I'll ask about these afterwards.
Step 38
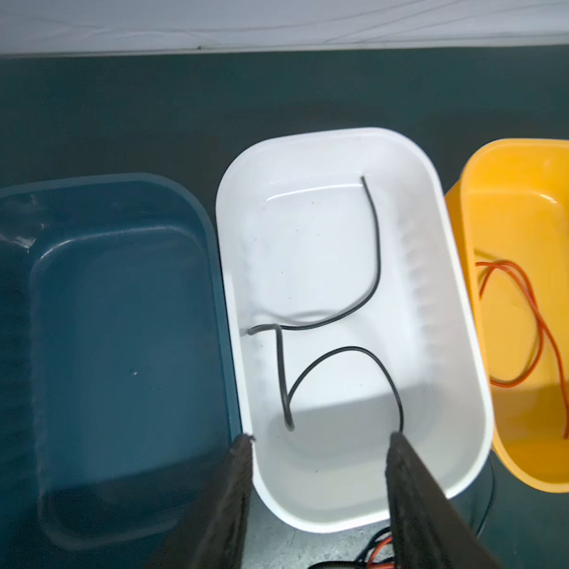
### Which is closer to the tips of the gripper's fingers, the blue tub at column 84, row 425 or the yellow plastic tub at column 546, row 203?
the blue tub

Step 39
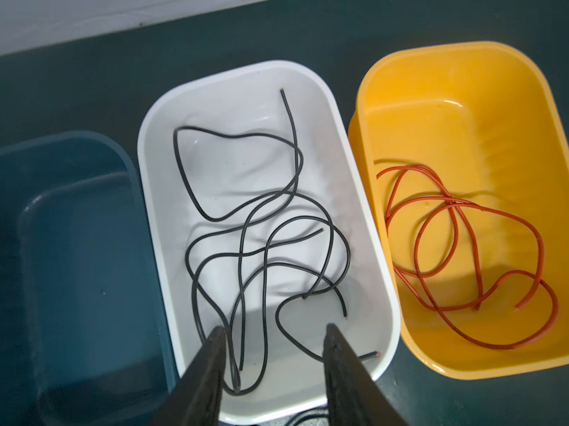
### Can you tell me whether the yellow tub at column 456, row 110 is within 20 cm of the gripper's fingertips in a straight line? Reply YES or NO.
NO

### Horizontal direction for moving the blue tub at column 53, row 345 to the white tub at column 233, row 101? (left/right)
right

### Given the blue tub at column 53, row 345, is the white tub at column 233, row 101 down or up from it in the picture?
up

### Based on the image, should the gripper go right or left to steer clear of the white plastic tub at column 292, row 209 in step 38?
right

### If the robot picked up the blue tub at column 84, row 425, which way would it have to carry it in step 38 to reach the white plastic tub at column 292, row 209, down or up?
up

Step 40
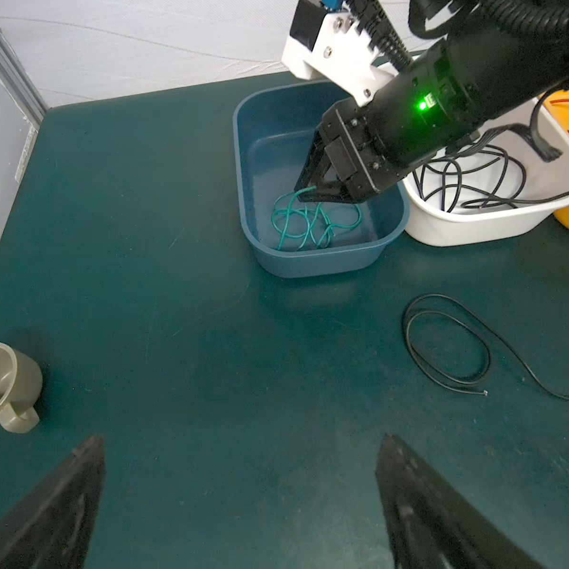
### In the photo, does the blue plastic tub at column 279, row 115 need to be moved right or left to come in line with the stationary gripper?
left

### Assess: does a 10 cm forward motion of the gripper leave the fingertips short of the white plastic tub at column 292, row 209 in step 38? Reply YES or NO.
YES

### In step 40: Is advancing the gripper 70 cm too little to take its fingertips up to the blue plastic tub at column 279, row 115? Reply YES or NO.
NO

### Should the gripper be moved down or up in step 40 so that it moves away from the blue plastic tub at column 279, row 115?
down

